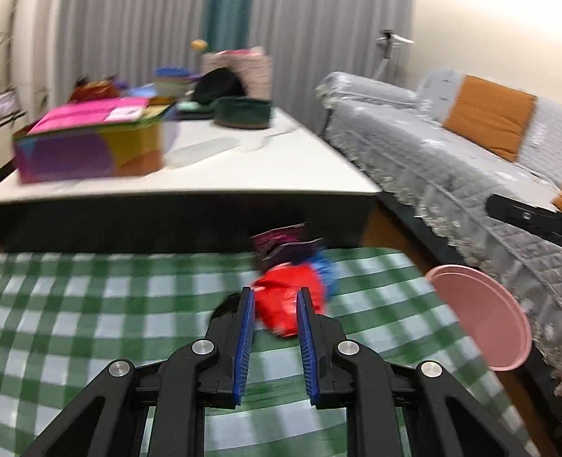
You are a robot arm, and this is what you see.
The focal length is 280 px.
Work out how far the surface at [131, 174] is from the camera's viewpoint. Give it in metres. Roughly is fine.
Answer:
About 0.31 metres.
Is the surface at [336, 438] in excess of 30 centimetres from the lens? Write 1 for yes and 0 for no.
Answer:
0
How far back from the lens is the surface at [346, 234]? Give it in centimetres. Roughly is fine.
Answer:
About 40 centimetres.
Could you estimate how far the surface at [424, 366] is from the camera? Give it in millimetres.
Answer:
About 68 millimetres.
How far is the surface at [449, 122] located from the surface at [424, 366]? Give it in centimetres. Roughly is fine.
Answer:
About 165 centimetres.
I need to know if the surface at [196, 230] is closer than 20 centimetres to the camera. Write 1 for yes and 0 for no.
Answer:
0
